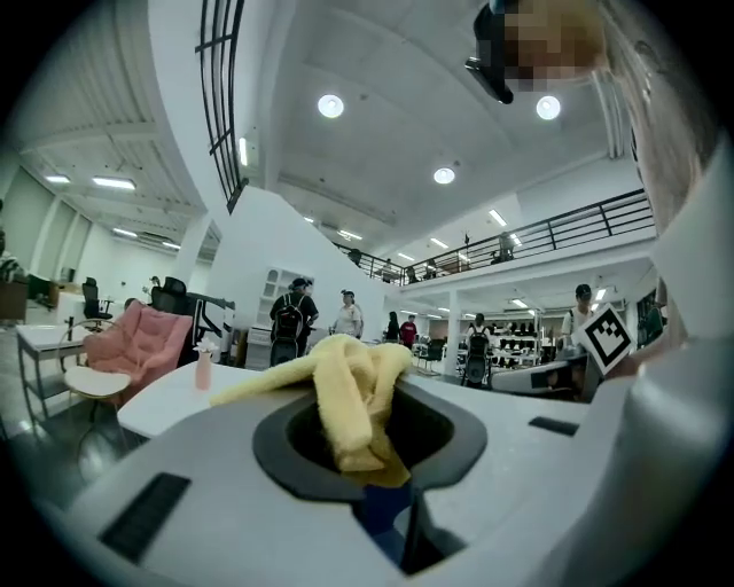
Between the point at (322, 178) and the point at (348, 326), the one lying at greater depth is the point at (322, 178).
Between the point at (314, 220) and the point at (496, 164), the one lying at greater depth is the point at (314, 220).
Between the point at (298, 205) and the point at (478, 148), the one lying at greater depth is the point at (298, 205).
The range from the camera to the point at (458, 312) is 4.63 m.
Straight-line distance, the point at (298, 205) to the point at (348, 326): 6.87 m.
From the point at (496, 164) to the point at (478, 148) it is 0.74 m.
